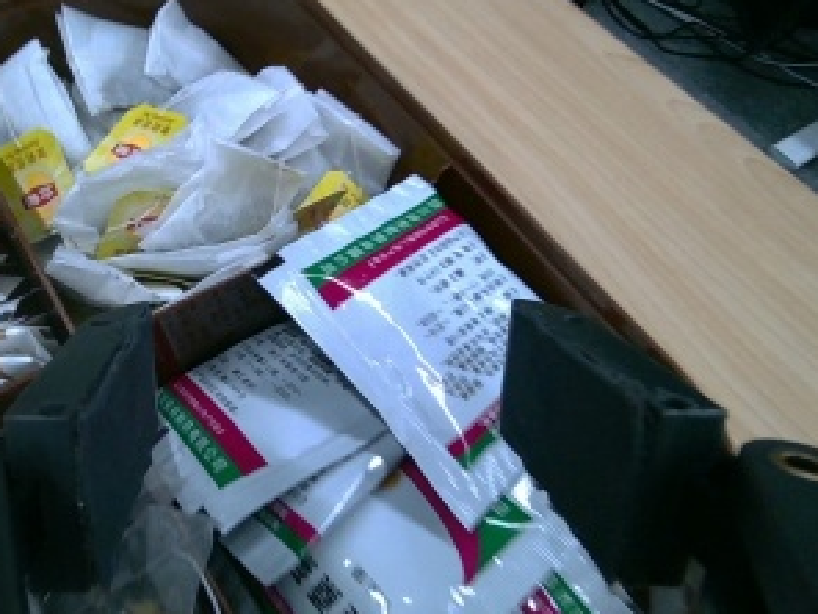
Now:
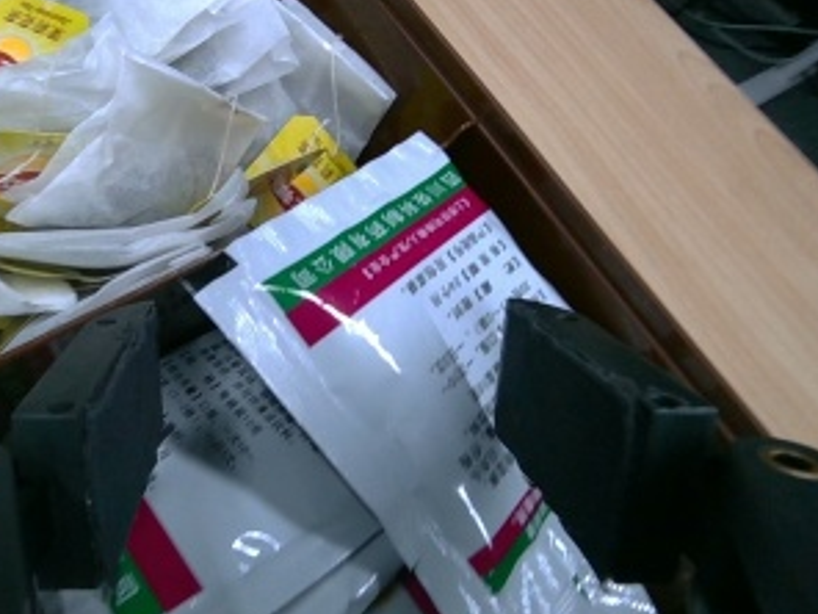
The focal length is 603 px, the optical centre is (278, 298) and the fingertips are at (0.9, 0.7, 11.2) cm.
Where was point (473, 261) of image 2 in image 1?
[448, 256]
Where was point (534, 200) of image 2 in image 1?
[497, 214]
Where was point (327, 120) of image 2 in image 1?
[350, 172]
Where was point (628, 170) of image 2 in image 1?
[621, 199]
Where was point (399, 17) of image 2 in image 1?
[396, 99]
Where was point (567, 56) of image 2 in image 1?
[564, 112]
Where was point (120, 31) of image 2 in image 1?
[207, 125]
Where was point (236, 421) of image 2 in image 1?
[291, 375]
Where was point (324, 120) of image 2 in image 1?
[348, 172]
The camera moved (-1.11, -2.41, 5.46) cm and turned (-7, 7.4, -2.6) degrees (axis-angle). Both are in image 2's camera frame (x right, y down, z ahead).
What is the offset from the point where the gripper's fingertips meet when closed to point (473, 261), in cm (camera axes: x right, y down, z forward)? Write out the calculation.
In image 1: (448, 256)
Lens distortion: small
Without the rotation = (448, 256) rotated by (7, -7.4, 2.6) degrees = (372, 189)
Shift in x = 372 - 473 = -101 px
Pixels from centre = 372 - 278 = 94 px
Depth = (focal length * move right - pixels from centre * move ahead) / shift = (603 * (-1.11) - 94 * 5.46) / (-101) = (-669.33 - 513.24) / (-101) = -1182.57 / (-101) = 11.7 cm
Right of the camera = (x - centre x) * depth / focal length = (473 - 278) * 11.7 / 603 = 3.8 cm
Down from the camera = (y - centre y) * depth / focal length = (261 - 298) * 11.7 / 603 = -0.7 cm
Offset = (right, down, depth) - fingertips = (3.8, -0.7, 11.7) - (0.9, 0.7, 11.2) = (2.9, -1.4, 0.5) cm
Would the fingertips close on that exact spot? maybe
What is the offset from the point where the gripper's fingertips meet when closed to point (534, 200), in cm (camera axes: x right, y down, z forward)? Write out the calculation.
In image 1: (497, 214)
Lens distortion: small
Without the rotation = (497, 214) rotated by (7, -7.4, 2.6) degrees = (421, 150)
Shift in x = 421 - 534 = -113 px
Pixels from centre = 421 - 278 = 143 px
Depth = (focal length * move right - pixels from centre * move ahead) / shift = (603 * (-1.11) - 143 * 5.46) / (-113) = (-669.33 - 780.78) / (-113) = -1450.11 / (-113) = 12.8 cm
Right of the camera = (x - centre x) * depth / focal length = (534 - 278) * 12.8 / 603 = 5.4 cm
Down from the camera = (y - centre y) * depth / focal length = (200 - 298) * 12.8 / 603 = -2.1 cm
Offset = (right, down, depth) - fingertips = (5.4, -2.1, 12.8) - (0.9, 0.7, 11.2) = (4.5, -2.8, 1.6) cm
Would the fingertips close on that exact spot? no
